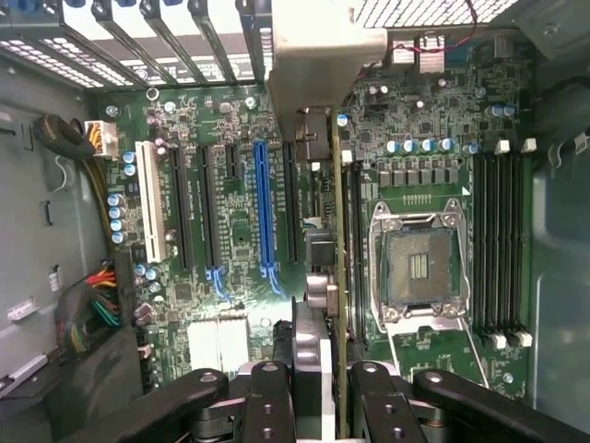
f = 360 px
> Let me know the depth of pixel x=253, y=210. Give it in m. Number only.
0.27
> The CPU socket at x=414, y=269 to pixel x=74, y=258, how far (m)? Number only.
0.24
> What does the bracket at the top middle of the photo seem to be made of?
Shiny metal
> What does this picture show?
A robot gripper is holding a part with a green edge over a green motherboard inside a computer.
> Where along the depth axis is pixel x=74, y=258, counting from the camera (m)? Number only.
0.23
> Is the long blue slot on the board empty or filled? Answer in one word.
Empty
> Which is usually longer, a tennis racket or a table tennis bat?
A tennis racket is usually longer than a table tennis bat.
